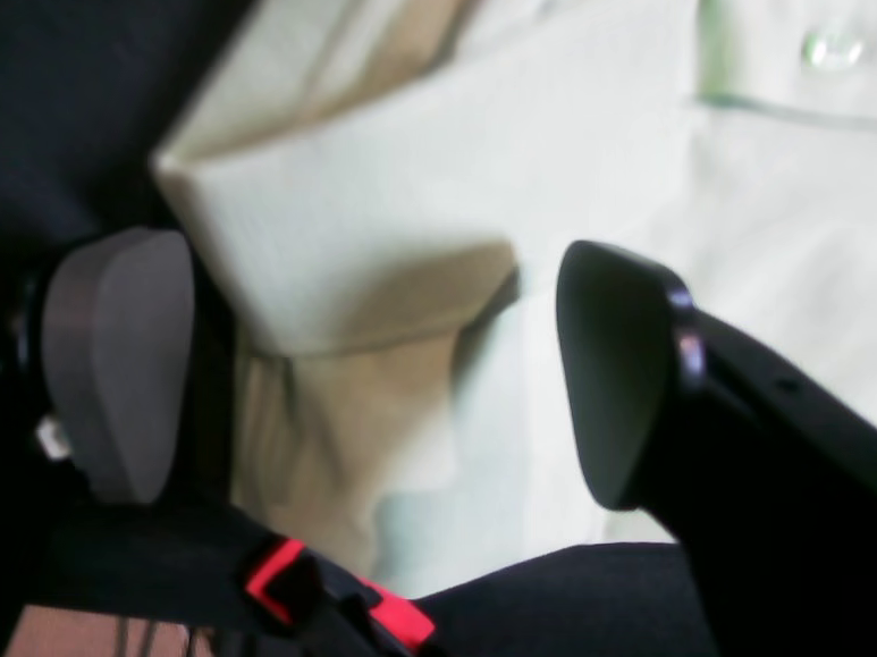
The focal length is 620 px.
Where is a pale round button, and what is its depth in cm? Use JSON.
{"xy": [832, 44], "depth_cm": 15.6}
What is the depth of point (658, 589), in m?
0.203
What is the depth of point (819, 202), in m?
0.166
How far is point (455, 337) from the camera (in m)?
0.157
